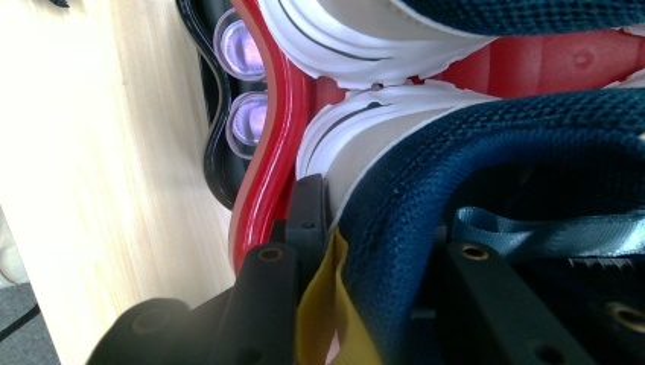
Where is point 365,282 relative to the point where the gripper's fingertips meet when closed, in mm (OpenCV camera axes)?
(1, 13, -41)

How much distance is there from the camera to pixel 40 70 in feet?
1.15

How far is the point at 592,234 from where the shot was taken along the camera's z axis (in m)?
0.08

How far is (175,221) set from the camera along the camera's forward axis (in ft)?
1.44

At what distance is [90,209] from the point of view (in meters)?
0.40

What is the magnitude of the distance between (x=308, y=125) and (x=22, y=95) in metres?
0.39

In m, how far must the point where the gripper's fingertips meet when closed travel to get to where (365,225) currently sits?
0.04

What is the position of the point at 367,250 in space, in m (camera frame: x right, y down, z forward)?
(0.010, 0.015, 0.073)

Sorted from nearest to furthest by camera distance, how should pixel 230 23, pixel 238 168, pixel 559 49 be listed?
pixel 559 49, pixel 230 23, pixel 238 168

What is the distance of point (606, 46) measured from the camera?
0.13 meters

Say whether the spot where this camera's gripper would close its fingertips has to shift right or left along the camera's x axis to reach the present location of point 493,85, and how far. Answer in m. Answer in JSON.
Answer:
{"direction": "right", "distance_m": 0.062}

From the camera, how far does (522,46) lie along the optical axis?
12.9 centimetres

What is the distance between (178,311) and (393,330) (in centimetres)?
4.3

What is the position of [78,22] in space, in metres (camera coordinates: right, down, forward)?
(-0.262, -0.173, 0.353)

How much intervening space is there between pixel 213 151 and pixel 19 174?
231mm

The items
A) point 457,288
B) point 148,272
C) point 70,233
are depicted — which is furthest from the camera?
point 148,272

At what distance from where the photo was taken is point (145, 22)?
37.5 centimetres

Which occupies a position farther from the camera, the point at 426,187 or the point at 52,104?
the point at 52,104

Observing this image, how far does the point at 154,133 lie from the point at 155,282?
202 millimetres

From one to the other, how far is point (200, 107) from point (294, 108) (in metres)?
0.33

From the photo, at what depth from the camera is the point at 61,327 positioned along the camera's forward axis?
1.371 feet

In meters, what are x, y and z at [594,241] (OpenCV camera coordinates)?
(0.069, 0.015, 0.082)

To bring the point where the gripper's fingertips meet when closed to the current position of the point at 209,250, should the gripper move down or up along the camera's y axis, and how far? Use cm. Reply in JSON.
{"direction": "down", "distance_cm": 8.7}

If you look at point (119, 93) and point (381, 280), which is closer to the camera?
point (381, 280)

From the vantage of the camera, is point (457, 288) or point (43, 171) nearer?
point (457, 288)

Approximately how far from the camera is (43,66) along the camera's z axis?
351 mm

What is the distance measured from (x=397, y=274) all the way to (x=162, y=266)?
1.484 ft
